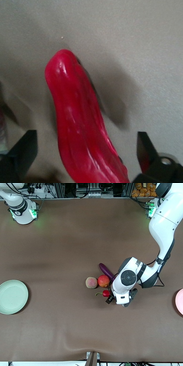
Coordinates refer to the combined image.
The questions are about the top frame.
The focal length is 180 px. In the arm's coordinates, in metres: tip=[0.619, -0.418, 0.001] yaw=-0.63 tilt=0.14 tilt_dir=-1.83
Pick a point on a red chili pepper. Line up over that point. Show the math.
Red chili pepper: at (80, 124)
Spot straight below the gripper: (87, 143)
Gap right in the image ~ -0.003 m
Gap up in the image ~ 0.033 m
Image right, in the arm's axes = (cos(yaw), sin(yaw)) = (cos(-0.63), sin(-0.63)) = (0.808, -0.589)
Image up, in the arm's axes = (-sin(yaw), cos(yaw)) = (0.589, 0.808)
Move = gap right * image right + gap up * image up = -0.003 * (0.808, -0.589) + 0.033 * (0.589, 0.808) = (0.017, 0.028) m
Target = tip + move = (0.619, -0.418) + (0.017, 0.028) = (0.636, -0.390) m
Length of the move = sqrt(0.017**2 + 0.028**2) = 0.033 m
Lined up before the move (within 0.02 m)? 0.033 >= 0.02, so no
